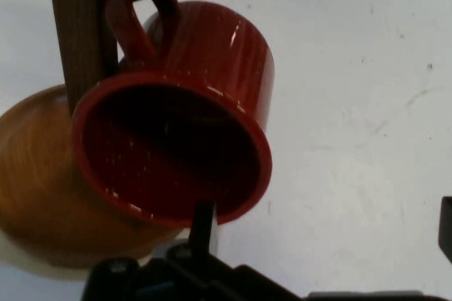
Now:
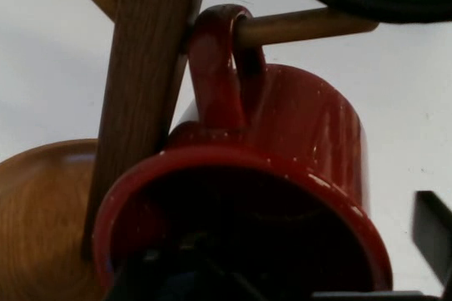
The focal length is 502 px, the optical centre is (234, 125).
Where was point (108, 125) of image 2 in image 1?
[68, 69]
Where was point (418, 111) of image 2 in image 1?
[364, 7]
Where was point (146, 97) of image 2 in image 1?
[87, 45]
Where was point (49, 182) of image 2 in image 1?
[46, 120]
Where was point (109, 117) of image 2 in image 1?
[67, 64]
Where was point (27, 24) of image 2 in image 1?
out of view
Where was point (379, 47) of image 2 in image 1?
out of view
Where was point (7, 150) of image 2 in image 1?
[11, 101]
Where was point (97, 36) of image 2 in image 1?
out of view
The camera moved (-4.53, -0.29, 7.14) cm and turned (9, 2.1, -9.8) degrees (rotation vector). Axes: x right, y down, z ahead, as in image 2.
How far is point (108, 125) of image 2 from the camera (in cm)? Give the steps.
In image 1: (68, 69)
Lens distortion: small
With the camera's turn undone = (68, 69) rotated by (-9, -2.1, 9.8) degrees = (54, 118)
Shift in x = 54 - 108 = -54 px
Pixels from centre = 54 - 234 = -180 px
Depth = (focal length * move right - pixels from centre * move ahead) / shift = (502 * (-4.53) - (-180) * 7.14) / (-54) = (-2274.06 - (-1285.2)) / (-54) = -988.86 / (-54) = 18.3 cm
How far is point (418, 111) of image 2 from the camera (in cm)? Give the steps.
In image 1: (364, 7)
Lens distortion: small
With the camera's turn undone = (364, 7) rotated by (-9, -2.1, 9.8) degrees = (353, 110)
Shift in x = 353 - 418 = -65 px
Pixels from centre = 353 - 234 = 119 px
Depth = (focal length * move right - pixels from centre * move ahead) / shift = (502 * (-4.53) - 119 * 7.14) / (-65) = (-2274.06 - 849.66) / (-65) = -3123.72 / (-65) = 48.1 cm
